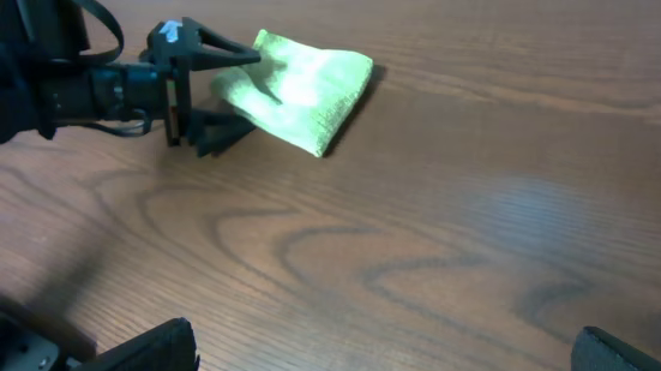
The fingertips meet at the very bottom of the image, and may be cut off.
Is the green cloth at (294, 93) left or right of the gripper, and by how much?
left 0.097 metres
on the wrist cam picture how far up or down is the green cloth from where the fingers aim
up 0.013 metres
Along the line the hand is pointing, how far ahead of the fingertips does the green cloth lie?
0.372 metres
